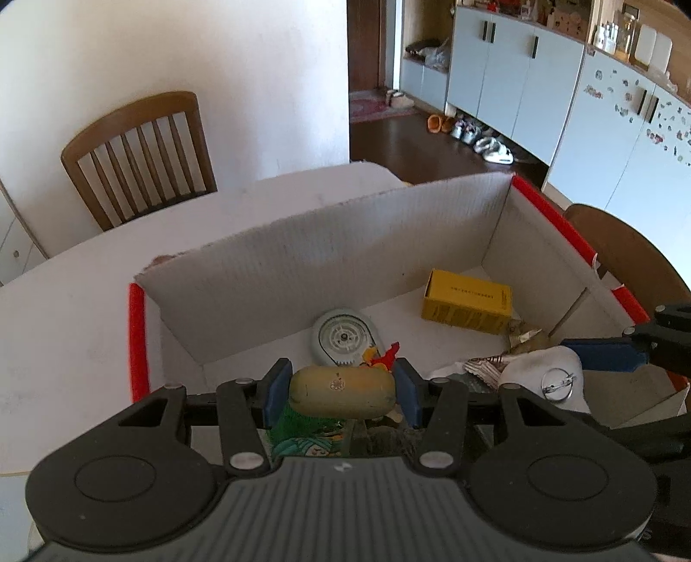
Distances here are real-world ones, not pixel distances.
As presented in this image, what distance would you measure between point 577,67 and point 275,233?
1807 millimetres

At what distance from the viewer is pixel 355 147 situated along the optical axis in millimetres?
1916

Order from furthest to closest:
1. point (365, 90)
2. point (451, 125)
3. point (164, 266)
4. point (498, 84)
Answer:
point (365, 90)
point (451, 125)
point (498, 84)
point (164, 266)

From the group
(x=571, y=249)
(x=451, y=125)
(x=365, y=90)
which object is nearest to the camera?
(x=571, y=249)

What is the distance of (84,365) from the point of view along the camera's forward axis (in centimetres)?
23.6

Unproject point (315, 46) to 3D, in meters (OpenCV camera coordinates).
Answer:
(-0.084, -0.774, 0.823)

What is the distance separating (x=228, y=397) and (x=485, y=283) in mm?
215

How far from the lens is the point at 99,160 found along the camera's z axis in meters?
0.71

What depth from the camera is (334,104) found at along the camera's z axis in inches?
40.29

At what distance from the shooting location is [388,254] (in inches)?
9.22

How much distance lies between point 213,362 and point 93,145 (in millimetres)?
871

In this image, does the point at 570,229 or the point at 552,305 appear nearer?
the point at 570,229

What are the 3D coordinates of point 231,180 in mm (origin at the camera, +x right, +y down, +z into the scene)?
(-401, -391, 1083)

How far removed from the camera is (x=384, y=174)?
40.1cm

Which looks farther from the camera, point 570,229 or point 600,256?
point 600,256

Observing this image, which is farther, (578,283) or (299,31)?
(299,31)

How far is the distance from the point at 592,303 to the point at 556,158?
1770mm

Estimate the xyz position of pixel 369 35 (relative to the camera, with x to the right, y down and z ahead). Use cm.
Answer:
(23.6, -215.8, 213.3)

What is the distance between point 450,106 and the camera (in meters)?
2.04

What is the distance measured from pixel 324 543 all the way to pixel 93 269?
0.41 m

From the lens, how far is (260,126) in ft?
3.19

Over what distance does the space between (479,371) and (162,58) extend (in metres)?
1.04

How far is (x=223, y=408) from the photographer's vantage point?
0.08 meters
